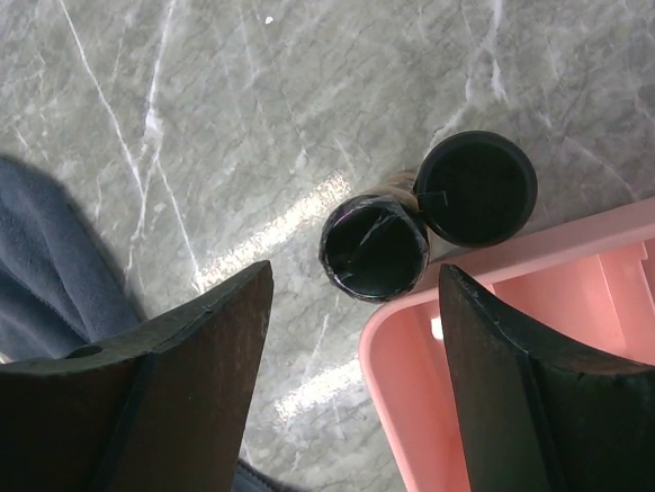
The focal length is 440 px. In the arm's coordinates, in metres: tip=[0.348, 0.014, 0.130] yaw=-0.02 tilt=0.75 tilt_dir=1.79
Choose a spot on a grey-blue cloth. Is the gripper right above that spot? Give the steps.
Grey-blue cloth: pixel (63, 303)
Where the gripper would land: (362, 264)
Gap right in the image ≈ -0.240 m
Gap up in the image ≈ -0.064 m
Image right, in the arm's axes = (cos(yaw), sin(yaw)) = (cos(-0.02), sin(-0.02)) = (1.000, -0.020)
Image up, in the arm's axes = (-sin(yaw), cos(yaw)) = (0.020, 1.000)
Move = gap right × image right + gap up × image up = -0.240 × (1.000, -0.020) + (-0.064) × (0.020, 1.000) = (-0.241, -0.059) m
New position = tip + move = (0.348, 0.014) + (-0.241, -0.059) = (0.107, -0.045) m
Distance to move = √((-0.241)² + (-0.059)²) = 0.248 m
Lined up (within 0.02 m)? 0.248 ≥ 0.02, so no
